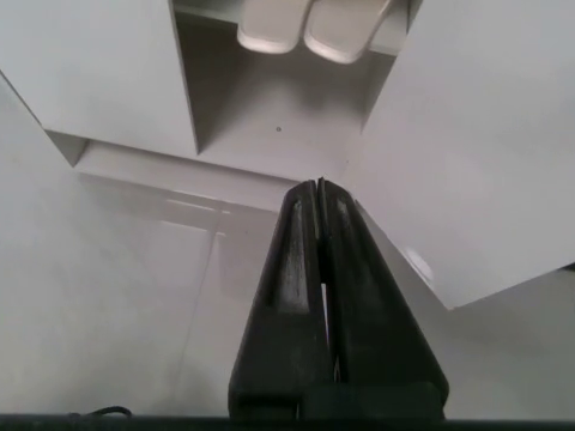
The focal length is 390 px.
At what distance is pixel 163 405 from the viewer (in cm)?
63.2

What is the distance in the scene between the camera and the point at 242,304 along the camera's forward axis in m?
0.685

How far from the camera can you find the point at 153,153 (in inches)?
30.40

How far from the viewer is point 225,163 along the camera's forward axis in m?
0.651

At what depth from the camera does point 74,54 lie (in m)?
0.524

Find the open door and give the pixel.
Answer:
(507, 143)

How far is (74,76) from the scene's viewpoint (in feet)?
1.842
